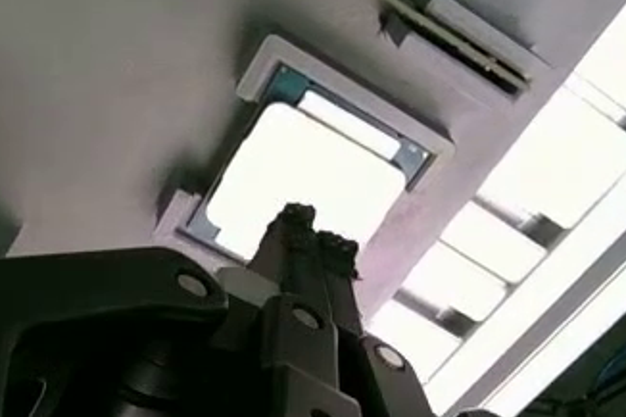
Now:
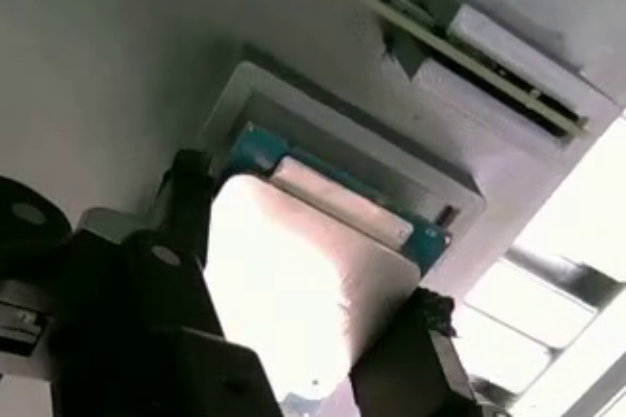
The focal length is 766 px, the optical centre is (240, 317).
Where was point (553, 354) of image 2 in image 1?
[510, 288]
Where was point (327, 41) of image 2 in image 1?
[335, 18]
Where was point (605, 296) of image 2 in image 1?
[554, 240]
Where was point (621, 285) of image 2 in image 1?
[566, 231]
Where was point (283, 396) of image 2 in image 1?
hidden
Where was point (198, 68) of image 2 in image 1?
[232, 36]
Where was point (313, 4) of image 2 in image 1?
out of view
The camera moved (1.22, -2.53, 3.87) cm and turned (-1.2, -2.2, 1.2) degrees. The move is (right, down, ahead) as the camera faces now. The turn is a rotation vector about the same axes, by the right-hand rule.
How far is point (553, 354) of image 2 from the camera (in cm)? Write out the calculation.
Match in image 1: (510, 288)
Lens distortion: small
Corrected for the turn = (510, 288) rotated by (1.2, 2.2, -1.2) degrees = (543, 265)
Disparity in y = 265 − 354 = -89 px
Pixels from centre = 265 − 317 = -52 px
Depth = (focal length × move down − pixels from centre × move ahead) / disparity = (766 × (-2.53) − (-52) × 3.87) / (-89) = (-1937.98 − (-201.24)) / (-89) = -1736.74 / (-89) = 19.5 cm
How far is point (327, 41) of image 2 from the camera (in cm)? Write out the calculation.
Match in image 1: (335, 18)
Lens distortion: small
Corrected for the turn = (335, 18) rotated by (1.2, 2.2, -1.2) degrees = (359, -5)
Disparity in y = -5 − 41 = -46 px
Pixels from centre = -5 − 317 = -322 px
Depth = (focal length × move down − pixels from centre × move ahead) / disparity = (766 × (-2.53) − (-322) × 3.87) / (-46) = (-1937.98 − (-1246.14)) / (-46) = -691.84 / (-46) = 15.0 cm
